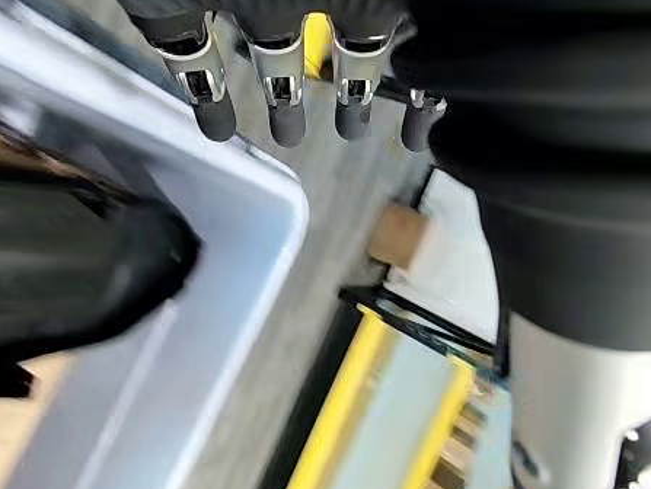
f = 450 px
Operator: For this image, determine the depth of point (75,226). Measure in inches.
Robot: 9.8
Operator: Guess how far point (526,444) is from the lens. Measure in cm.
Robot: 8.1
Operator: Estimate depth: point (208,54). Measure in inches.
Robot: 5.1
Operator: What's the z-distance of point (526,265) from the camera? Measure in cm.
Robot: 6.6
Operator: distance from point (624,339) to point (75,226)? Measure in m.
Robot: 0.260
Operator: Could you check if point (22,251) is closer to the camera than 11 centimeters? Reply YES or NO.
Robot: NO
